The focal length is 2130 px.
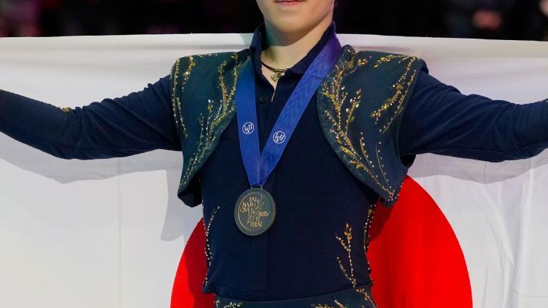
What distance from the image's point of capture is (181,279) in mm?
5425

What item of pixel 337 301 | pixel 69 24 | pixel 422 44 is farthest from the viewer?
pixel 69 24

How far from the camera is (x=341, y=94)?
4.45 metres

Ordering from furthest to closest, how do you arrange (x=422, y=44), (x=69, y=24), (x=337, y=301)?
(x=69, y=24), (x=422, y=44), (x=337, y=301)

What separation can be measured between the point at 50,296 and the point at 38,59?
0.60 metres

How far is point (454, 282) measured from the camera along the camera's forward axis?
5315mm

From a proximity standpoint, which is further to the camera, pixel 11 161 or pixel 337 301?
pixel 11 161

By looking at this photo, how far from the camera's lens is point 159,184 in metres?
5.48

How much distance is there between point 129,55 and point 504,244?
1.05 m

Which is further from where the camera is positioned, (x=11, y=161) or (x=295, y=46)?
(x=11, y=161)

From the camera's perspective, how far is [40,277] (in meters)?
5.42

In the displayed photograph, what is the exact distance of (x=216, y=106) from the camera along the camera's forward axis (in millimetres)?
4532

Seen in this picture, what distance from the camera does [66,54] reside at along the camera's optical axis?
17.7 ft

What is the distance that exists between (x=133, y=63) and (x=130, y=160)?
28 centimetres

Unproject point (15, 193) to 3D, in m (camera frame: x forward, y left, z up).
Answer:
(5.45, 0.66, -0.10)

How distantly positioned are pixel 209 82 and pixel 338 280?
1.85 feet

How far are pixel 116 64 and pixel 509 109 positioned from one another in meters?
1.29

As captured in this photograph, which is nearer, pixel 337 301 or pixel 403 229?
pixel 337 301

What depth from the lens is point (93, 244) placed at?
547 centimetres

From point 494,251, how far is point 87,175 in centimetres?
107

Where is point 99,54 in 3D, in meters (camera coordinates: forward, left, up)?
(5.36, 0.44, 0.25)

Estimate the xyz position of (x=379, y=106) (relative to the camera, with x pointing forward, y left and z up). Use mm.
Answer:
(4454, -220, 100)

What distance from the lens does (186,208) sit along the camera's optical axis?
17.9ft
